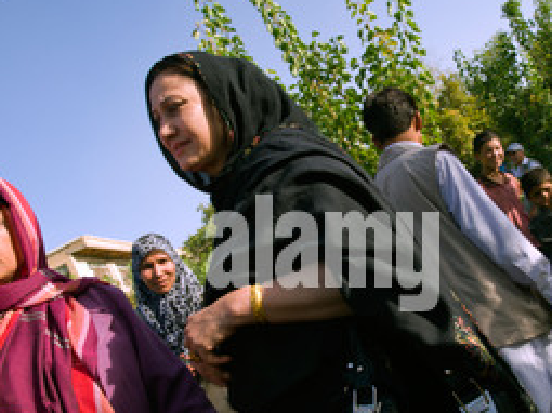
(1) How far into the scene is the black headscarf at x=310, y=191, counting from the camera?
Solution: Roughly 1045 millimetres.
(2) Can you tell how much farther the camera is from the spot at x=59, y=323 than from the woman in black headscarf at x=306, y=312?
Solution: About 241 millimetres further away.
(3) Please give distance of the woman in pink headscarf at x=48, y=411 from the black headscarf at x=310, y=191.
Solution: Roughly 635 millimetres.
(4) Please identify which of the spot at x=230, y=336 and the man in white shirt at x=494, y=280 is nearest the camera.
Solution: The spot at x=230, y=336 is closer to the camera.
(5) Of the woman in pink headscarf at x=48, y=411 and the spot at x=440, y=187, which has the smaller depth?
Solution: The woman in pink headscarf at x=48, y=411.
